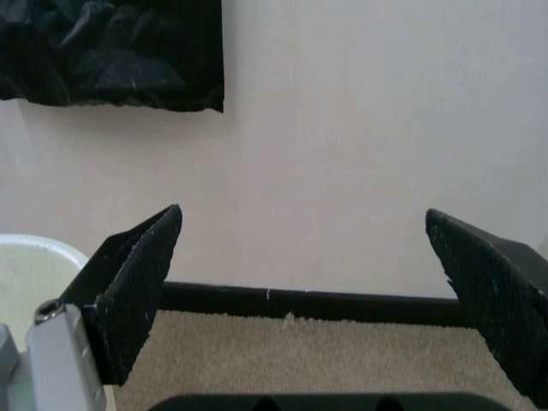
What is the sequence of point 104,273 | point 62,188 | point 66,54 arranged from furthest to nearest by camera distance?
point 62,188 → point 66,54 → point 104,273

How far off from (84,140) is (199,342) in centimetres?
32.4

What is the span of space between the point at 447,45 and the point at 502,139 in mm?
156

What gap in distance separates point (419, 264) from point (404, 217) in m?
0.088

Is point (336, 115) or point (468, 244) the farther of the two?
point (336, 115)

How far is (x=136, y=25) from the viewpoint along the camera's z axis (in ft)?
1.128

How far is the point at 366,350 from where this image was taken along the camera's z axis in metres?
0.513

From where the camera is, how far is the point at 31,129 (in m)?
0.441

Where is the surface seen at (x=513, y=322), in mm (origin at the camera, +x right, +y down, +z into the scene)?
(67, 24, 76)

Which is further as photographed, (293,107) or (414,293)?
(414,293)

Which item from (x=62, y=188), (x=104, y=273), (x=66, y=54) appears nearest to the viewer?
(x=104, y=273)

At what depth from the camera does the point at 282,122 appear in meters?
0.426

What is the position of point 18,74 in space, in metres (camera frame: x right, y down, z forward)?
(-0.355, -0.139, 0.385)

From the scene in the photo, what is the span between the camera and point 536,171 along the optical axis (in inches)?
17.78

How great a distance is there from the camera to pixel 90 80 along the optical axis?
36.2 centimetres

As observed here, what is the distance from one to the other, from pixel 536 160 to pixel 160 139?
60.8 centimetres

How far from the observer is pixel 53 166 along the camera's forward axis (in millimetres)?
462

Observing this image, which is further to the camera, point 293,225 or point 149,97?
point 293,225

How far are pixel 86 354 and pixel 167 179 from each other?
42.5 centimetres

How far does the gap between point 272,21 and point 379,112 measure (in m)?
0.187

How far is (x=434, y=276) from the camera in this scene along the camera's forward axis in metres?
0.529

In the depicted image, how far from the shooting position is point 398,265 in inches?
20.51

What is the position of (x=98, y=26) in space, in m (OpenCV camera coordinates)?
(-0.216, -0.169, 0.343)
